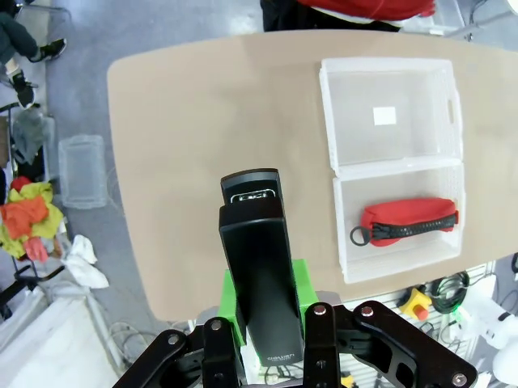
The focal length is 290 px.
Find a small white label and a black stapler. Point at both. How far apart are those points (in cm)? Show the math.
Small white label: at (386, 115), depth ≈ 57.8 cm
Black stapler: at (256, 267), depth ≈ 12.2 cm
Difference in the image plane ≈ 35.8 cm
Depth difference = 57.8 − 12.2 = 45.6 cm
Straight-line distance = √(difference in the image plane² + depth difference²) = √(35.8² + 45.6²) = 58.0 cm
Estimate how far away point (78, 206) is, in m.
1.314
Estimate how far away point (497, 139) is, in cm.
58.4
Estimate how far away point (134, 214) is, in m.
0.533
